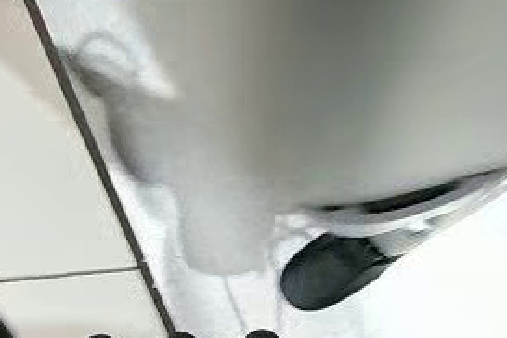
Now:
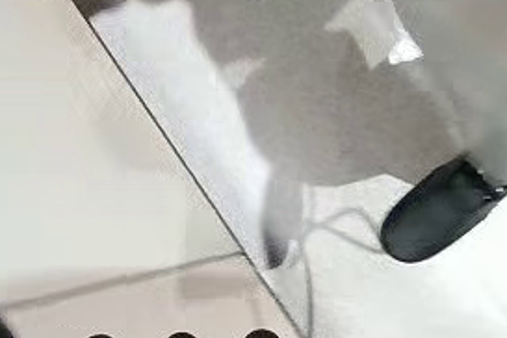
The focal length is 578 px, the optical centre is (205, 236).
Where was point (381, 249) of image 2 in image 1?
[277, 289]
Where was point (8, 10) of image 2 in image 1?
out of view
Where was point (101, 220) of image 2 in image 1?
out of view
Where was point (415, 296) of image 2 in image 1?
out of view
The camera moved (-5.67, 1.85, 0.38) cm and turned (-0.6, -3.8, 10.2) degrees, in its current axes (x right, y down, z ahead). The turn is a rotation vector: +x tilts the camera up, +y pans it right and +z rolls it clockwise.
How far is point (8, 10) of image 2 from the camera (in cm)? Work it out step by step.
Same point in image 1: out of view, so can't triangulate
Depth by eye ≈ 43.5 cm
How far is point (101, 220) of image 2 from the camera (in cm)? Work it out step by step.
Same point in image 1: out of view, so can't triangulate
Depth by eye ≈ 35.1 cm
